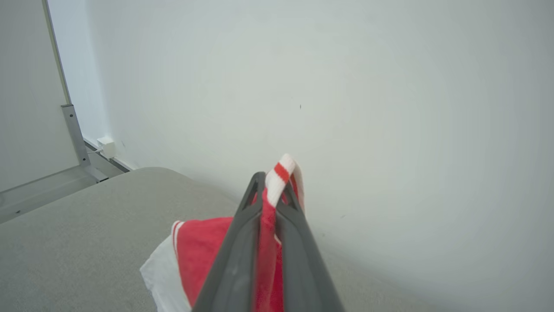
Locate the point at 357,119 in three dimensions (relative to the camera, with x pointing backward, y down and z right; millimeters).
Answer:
(-405, -99, 155)

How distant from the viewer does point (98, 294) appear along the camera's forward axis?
0.274 m

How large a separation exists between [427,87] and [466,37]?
78 millimetres

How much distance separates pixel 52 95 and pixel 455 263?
1.398 m

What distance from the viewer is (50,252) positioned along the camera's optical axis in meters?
0.316

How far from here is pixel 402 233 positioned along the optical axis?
0.430m

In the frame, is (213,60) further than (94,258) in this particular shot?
Yes

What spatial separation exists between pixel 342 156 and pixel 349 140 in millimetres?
39

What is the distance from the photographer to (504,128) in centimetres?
29.8

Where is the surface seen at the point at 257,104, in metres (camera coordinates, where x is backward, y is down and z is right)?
(-0.510, -0.161, -0.048)

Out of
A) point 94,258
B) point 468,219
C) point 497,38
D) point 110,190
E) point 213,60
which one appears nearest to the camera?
point 497,38

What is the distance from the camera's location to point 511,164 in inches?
12.38

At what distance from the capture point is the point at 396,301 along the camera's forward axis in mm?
316

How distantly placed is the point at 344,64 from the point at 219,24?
31.5cm

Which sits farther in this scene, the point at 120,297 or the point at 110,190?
the point at 110,190

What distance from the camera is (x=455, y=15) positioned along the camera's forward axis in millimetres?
282

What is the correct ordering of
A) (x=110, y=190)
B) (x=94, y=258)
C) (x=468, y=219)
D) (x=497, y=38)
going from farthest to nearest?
(x=110, y=190) → (x=468, y=219) → (x=94, y=258) → (x=497, y=38)

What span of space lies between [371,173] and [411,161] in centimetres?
7.3

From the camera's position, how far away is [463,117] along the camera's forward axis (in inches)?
12.62

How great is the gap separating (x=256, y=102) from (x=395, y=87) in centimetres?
29.8

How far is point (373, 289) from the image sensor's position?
12.94 inches

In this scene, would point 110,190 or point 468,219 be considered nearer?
point 468,219

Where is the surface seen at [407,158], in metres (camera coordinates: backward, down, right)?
(-0.385, -0.023, 0.241)
